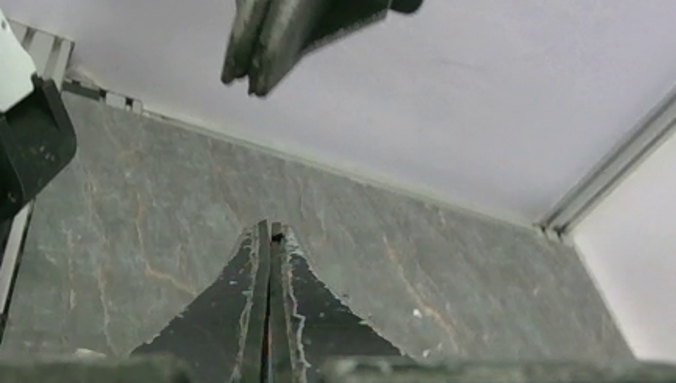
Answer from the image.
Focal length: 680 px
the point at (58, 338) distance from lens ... 47.1 centimeters
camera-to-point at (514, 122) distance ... 89.4 centimeters
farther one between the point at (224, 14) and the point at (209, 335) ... The point at (224, 14)
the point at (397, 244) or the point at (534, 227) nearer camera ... The point at (397, 244)
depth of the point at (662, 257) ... 88.2 centimeters
